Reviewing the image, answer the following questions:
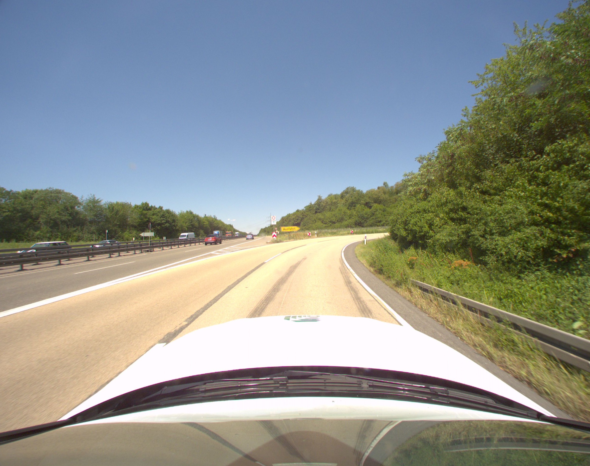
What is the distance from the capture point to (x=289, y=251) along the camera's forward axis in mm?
15573

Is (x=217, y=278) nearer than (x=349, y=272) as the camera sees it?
Yes

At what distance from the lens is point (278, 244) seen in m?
22.9

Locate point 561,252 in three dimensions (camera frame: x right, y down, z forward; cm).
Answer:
(589, 47, 496)

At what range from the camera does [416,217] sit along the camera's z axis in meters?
11.6

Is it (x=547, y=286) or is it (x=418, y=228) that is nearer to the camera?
(x=547, y=286)

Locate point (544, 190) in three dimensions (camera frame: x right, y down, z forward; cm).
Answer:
(632, -106, 569)

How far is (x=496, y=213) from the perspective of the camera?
6.80m

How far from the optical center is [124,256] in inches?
704

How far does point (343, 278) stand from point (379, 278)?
1158mm

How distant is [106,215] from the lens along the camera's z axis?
63916mm

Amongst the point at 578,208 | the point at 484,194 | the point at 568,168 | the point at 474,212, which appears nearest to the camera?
the point at 578,208

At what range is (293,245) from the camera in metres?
20.9

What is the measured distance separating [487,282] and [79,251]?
24.7 m

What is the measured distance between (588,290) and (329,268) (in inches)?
245

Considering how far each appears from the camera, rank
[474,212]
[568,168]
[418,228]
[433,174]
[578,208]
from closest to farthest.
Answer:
[578,208]
[568,168]
[474,212]
[418,228]
[433,174]

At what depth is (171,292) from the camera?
556 centimetres

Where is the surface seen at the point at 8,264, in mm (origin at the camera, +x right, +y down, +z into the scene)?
(-14535, 1594, 11041)

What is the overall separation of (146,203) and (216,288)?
87803 millimetres

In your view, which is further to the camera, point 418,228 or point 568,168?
point 418,228

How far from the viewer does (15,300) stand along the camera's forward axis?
5.18 metres

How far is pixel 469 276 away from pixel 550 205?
99.4 inches

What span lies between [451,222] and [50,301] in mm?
13301
